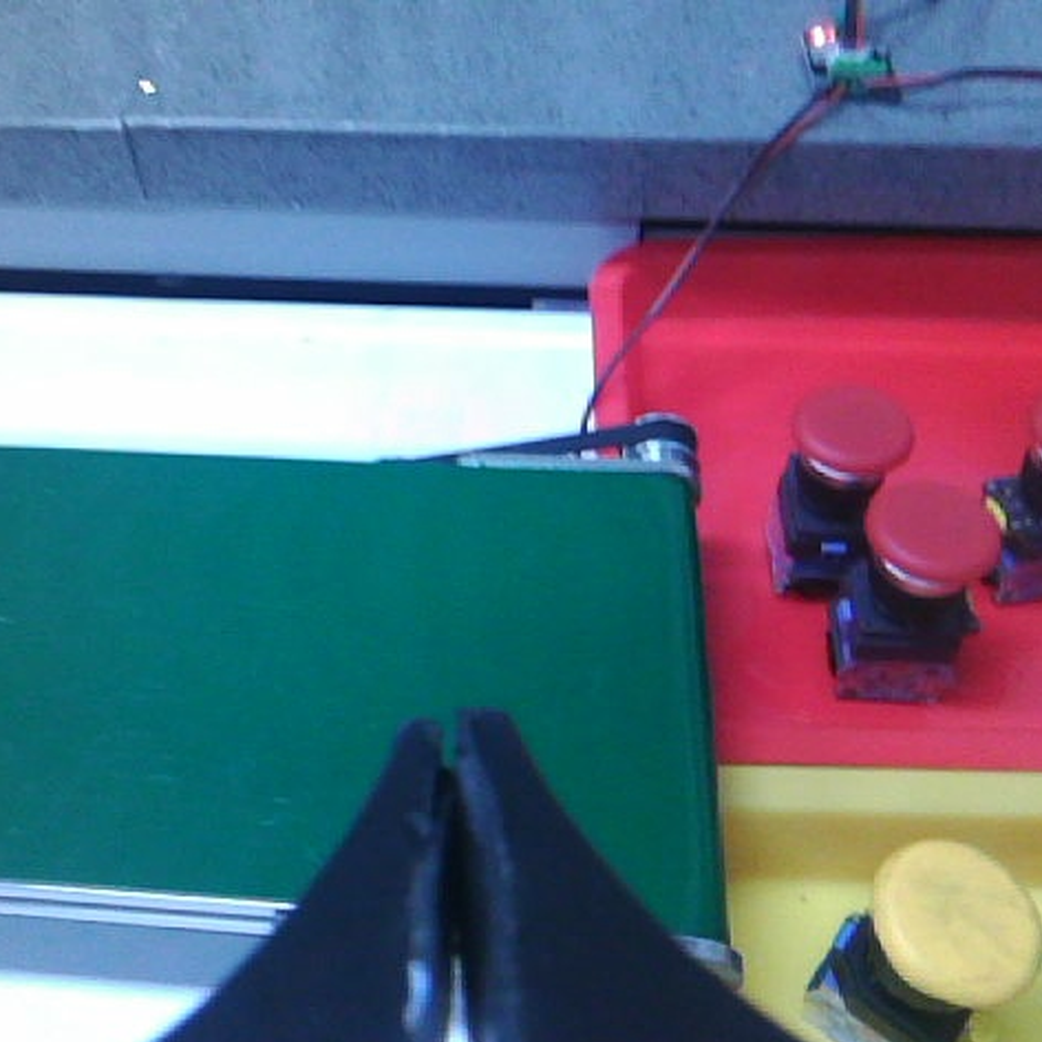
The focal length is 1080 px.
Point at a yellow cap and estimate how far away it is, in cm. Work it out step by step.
Position in the image: (959, 928)
Endpoints: (902, 977), (1006, 872)
Size in the image = √((1006 − 902)² + (977 − 872)²) = 148 px
Actual size ≈ 3.6 cm
Depth = focal length × actual size ÷ size in the image = 1080 × 3.6 ÷ 148 = 26.3 cm
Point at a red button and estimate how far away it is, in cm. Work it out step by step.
Position in the image: (851, 429)
Endpoints: (795, 431), (912, 431)
Size in the image = 912 − 795 = 117 px
Actual size ≈ 3.6 cm
Depth = focal length × actual size ÷ size in the image = 1080 × 3.6 ÷ 117 = 33.2 cm
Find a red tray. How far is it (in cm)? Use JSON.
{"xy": [963, 325], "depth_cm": 48.9}
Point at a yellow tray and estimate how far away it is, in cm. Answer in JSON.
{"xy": [811, 833], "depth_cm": 32.1}
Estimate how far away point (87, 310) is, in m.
0.530
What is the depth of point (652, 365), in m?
0.486
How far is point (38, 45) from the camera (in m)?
0.500
